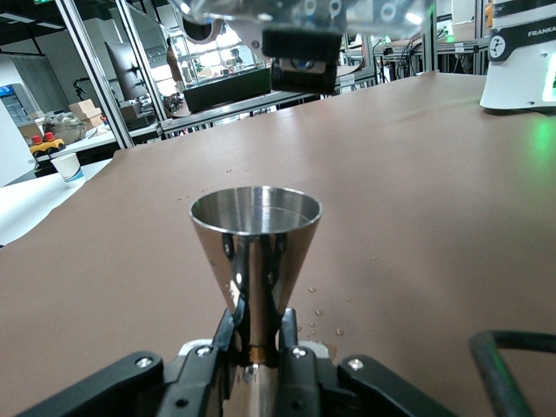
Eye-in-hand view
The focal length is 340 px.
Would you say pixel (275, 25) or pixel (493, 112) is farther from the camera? pixel (493, 112)
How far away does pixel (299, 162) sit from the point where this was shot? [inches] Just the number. 26
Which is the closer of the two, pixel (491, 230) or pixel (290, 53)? pixel (290, 53)
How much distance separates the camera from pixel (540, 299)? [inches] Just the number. 10
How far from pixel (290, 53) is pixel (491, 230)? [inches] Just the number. 10
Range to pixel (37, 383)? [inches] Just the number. 11
